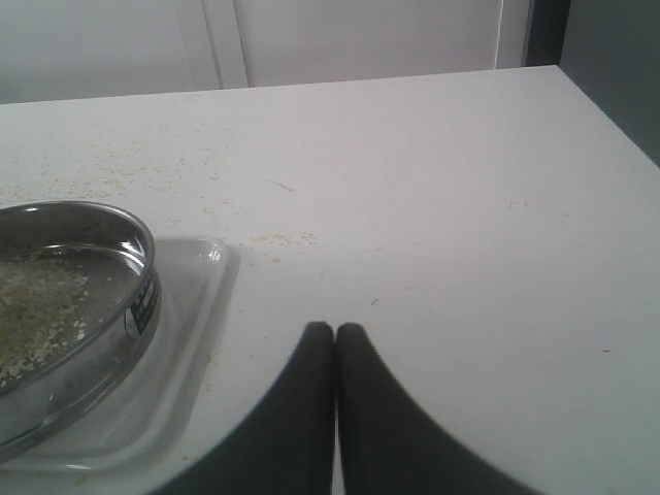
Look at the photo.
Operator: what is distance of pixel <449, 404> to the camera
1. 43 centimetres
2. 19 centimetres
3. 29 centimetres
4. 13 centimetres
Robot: 3
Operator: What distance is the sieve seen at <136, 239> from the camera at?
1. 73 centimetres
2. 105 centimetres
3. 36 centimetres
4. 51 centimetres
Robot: 3
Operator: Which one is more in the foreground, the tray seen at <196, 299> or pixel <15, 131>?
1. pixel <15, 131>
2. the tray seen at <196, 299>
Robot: 2
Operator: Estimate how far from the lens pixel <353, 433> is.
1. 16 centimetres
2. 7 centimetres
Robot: 2
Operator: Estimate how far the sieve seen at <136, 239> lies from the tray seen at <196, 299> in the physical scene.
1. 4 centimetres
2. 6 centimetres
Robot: 2
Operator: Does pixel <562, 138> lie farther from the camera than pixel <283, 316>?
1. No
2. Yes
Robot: 2
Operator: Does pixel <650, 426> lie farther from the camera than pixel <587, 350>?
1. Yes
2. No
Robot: 2
